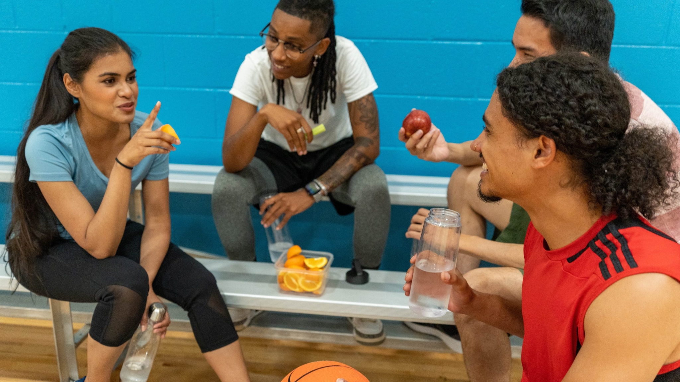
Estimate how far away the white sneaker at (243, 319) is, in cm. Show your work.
Opposite edges: (227, 308), (262, 311)
Physical size parallel to the image plane ~ 13.5 cm
Apparent size = sqrt((262 - 227)**2 + (311 - 308)**2) = 35 px
Focal length ~ 540 px
Distance from the camera = focal length * physical size / apparent size = 540 * 13.5 / 35 = 208.3 cm
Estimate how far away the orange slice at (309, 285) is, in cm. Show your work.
Opposite edges: (298, 281), (320, 285)
Physical size parallel to the image plane ~ 7.4 cm
Apparent size = sqrt((320 - 298)**2 + (285 - 281)**2) = 22 px
Distance from the camera = focal length * physical size / apparent size = 540 * 7.4 / 22 = 181.6 cm
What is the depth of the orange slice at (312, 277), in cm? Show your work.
Opposite edges: (298, 274), (322, 274)
Physical size parallel to the image plane ~ 7.8 cm
Apparent size = 322 - 298 = 24 px
Distance from the camera = focal length * physical size / apparent size = 540 * 7.8 / 24 = 175.5 cm
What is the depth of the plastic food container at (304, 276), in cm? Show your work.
Opposite edges: (274, 264), (331, 264)
Physical size parallel to the image plane ~ 18.1 cm
Apparent size = 331 - 274 = 57 px
Distance from the camera = focal length * physical size / apparent size = 540 * 18.1 / 57 = 171.5 cm
